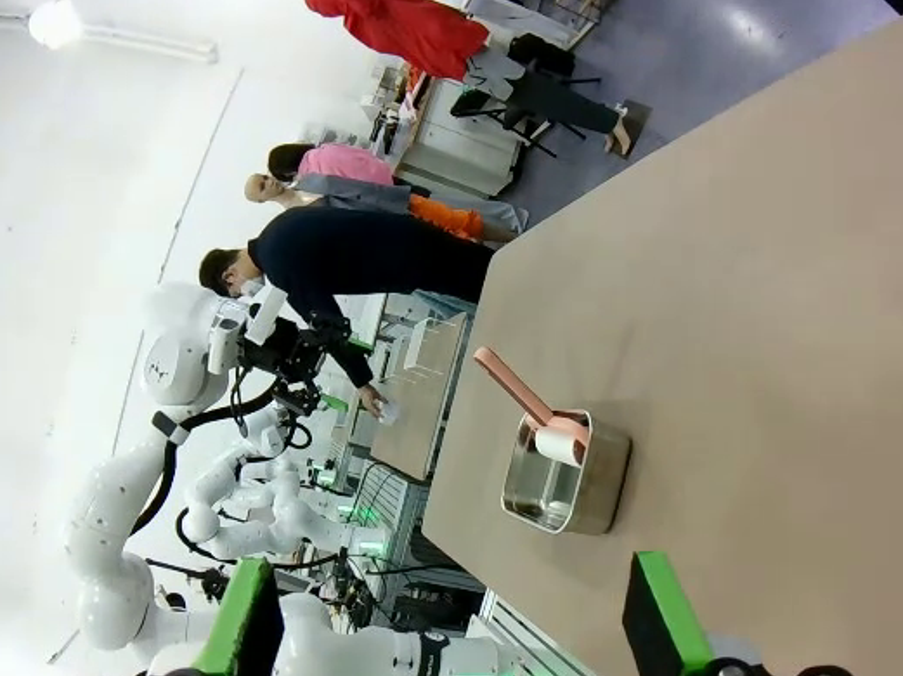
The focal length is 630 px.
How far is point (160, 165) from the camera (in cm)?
363.1
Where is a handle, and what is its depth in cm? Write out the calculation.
Pixel: (496, 368)
Edge pixels: (478, 350), (548, 419)
Span in the image = sqrt((548 - 478)^2 + (419 - 350)^2) = 98 px
Real span: about 10.7 cm
Depth = focal length * real span / span in the image = 630 * 10.7 / 98 = 68.8 cm
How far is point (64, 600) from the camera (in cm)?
356.7
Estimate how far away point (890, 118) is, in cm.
36.6
